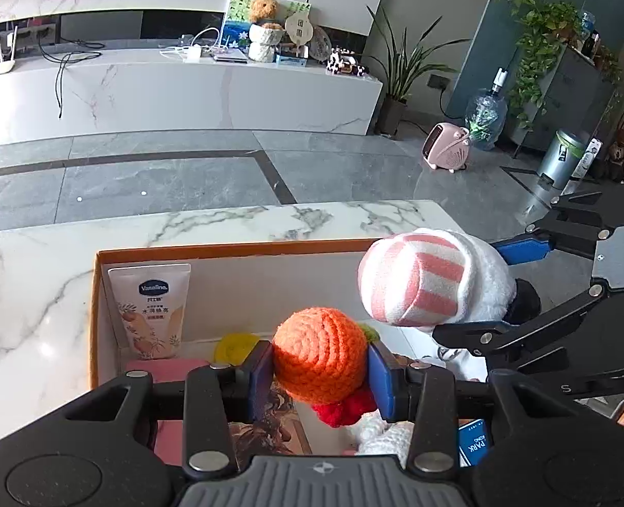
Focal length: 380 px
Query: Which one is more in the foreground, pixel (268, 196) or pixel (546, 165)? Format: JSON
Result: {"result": "pixel (268, 196)"}
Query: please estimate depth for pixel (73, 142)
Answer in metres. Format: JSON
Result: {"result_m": 1.26}
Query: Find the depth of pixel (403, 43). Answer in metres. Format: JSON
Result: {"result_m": 1.80}
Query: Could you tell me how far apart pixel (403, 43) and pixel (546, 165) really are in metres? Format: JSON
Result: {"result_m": 1.35}
